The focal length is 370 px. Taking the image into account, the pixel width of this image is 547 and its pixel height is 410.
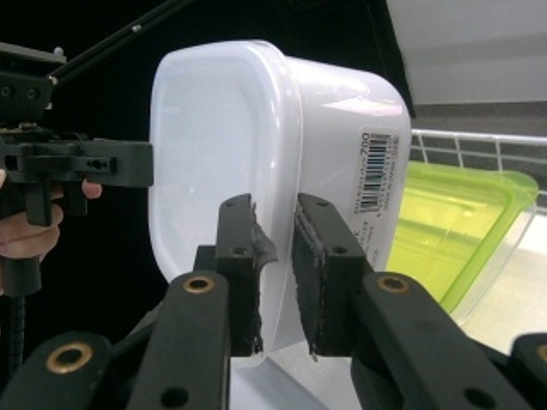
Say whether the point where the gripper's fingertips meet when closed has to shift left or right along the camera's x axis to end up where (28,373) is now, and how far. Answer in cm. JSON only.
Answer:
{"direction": "left", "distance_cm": 3.4}

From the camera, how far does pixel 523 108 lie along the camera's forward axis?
1641mm

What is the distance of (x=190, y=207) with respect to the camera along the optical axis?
175 millimetres

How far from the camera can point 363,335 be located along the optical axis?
7.5cm

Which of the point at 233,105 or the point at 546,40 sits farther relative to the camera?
the point at 546,40

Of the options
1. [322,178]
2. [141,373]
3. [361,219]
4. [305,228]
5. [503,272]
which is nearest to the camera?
[141,373]

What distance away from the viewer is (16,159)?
187mm

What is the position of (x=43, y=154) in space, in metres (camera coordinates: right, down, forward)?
(-0.123, -0.027, 0.189)

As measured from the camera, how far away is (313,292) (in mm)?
82

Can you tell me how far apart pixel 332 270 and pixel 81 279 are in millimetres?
1230

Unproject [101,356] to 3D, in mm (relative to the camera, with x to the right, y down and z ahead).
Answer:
(-26, 23, 54)

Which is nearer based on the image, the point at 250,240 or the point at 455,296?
the point at 250,240

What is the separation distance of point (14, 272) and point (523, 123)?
73.52 inches

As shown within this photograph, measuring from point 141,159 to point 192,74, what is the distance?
0.054m

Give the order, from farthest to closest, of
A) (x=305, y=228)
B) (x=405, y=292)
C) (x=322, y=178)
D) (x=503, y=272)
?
1. (x=503, y=272)
2. (x=322, y=178)
3. (x=305, y=228)
4. (x=405, y=292)

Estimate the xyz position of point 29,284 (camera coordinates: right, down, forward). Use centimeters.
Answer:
(-16.3, 5.3, 23.5)

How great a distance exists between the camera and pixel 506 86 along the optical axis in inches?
63.37

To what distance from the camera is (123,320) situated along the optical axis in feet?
4.117

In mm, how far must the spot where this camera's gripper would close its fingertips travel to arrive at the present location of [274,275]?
16

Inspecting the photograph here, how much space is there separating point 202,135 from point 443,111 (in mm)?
1959

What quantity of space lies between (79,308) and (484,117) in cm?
182.0

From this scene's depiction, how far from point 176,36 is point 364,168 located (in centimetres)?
115.8

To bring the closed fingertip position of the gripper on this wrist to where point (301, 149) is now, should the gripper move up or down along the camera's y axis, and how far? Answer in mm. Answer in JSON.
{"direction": "up", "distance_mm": 24}

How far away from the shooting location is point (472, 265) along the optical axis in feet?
0.602

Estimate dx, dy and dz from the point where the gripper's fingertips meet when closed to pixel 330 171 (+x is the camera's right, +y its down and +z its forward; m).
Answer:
(0.021, -0.018, 0.020)

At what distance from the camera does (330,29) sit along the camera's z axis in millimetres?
1486

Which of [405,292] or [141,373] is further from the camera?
[405,292]
